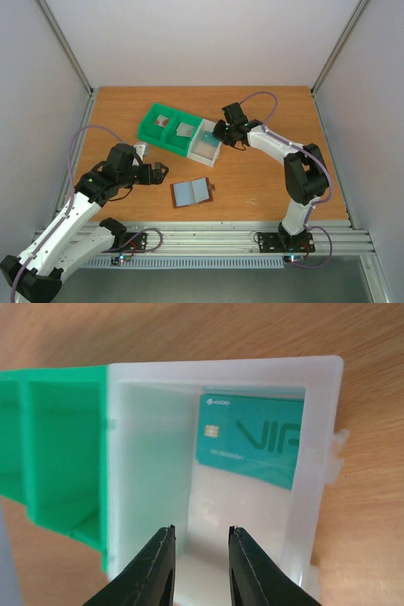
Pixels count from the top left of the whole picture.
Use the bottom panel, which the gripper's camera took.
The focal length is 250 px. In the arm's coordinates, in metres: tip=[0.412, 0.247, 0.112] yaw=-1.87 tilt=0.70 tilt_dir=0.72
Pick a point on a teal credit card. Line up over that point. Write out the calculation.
Teal credit card: pixel (249, 439)
Spot straight below the gripper: (282, 489)
Offset right in the picture ≈ -0.021 m
Offset up in the picture ≈ 0.035 m
Picture right, in the arm's axes = (cos(yaw), sin(yaw)) = (cos(-1.87), sin(-1.87)) = (-0.295, -0.956)
Picture up, in the arm's axes = (-sin(yaw), cos(yaw)) = (0.956, -0.295)
Move = offset right × picture right + offset up × picture up = -0.021 × (-0.295, -0.956) + 0.035 × (0.956, -0.295) = (0.040, 0.010) m
Target = tip + move = (0.412, 0.247) + (0.040, 0.010) = (0.452, 0.257) m
Length of the move = √(0.040² + 0.010²) = 0.041 m
Lined up before the move (within 0.02 m)? 0.041 ≥ 0.02, so no
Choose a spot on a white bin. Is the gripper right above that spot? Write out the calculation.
White bin: pixel (151, 467)
Spot straight below the gripper: (282, 489)
Offset right in the picture ≈ -0.073 m
Offset up in the picture ≈ 0.016 m
Picture right, in the arm's axes = (cos(yaw), sin(yaw)) = (cos(-1.87), sin(-1.87)) = (-0.295, -0.956)
Picture up, in the arm's axes = (-sin(yaw), cos(yaw)) = (0.956, -0.295)
Move = offset right × picture right + offset up × picture up = -0.073 × (-0.295, -0.956) + 0.016 × (0.956, -0.295) = (0.037, 0.065) m
Target = tip + move = (0.412, 0.247) + (0.037, 0.065) = (0.449, 0.312) m
Length of the move = √(0.037² + 0.065²) = 0.075 m
Lined up (within 0.02 m)? 0.075 ≥ 0.02, so no
